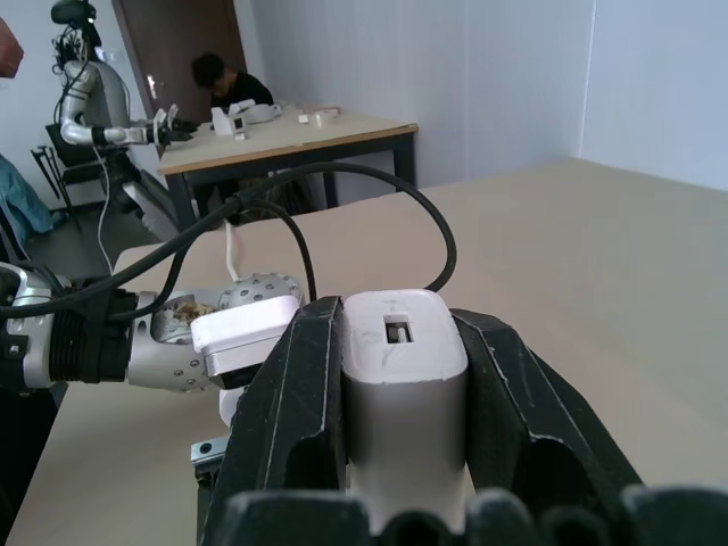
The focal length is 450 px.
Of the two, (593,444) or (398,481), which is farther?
(398,481)

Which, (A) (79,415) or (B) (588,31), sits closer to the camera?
(A) (79,415)

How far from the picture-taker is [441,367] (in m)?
0.075

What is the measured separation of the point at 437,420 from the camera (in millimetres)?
76

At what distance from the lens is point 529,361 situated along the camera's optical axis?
6.9cm

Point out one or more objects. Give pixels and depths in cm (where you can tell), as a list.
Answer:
- white charger (403, 363): 7.7 cm
- person (229, 80)

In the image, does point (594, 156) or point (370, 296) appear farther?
point (594, 156)

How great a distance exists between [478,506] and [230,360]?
163 mm

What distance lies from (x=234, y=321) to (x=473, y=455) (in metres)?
0.145

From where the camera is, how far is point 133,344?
269mm

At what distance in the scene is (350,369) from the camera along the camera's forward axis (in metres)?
0.077

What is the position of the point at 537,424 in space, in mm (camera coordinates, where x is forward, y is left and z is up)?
(61, -25, -21)

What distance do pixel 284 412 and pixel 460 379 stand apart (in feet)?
0.098

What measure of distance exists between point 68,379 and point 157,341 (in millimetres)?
58

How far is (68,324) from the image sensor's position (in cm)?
25.8

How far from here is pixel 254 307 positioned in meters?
0.203

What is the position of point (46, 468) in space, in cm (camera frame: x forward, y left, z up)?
(30.9, 21.7, -13.6)

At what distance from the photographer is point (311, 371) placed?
67 millimetres
